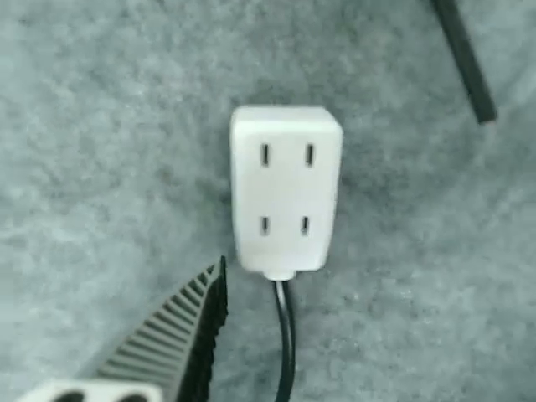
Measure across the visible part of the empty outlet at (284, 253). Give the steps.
True size ≈ 2.8 cm
Opposite edges: (236, 253), (327, 253)
Apparent size = 327 - 236 = 91 px
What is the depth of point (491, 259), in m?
0.129
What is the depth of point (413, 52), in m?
0.097
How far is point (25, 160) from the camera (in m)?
0.118
